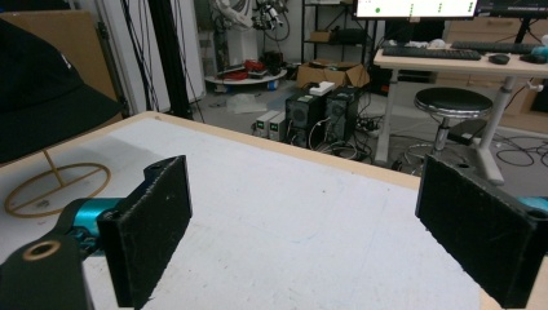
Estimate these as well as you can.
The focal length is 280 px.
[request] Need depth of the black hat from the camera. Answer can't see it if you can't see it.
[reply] I'd say 37.6 centimeters.
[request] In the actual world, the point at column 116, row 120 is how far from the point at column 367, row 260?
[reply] It comes to 214.4 centimeters.
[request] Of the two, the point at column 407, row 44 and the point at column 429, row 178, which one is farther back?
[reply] The point at column 407, row 44 lies farther out.
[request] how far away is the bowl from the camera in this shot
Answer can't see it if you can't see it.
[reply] can't see it
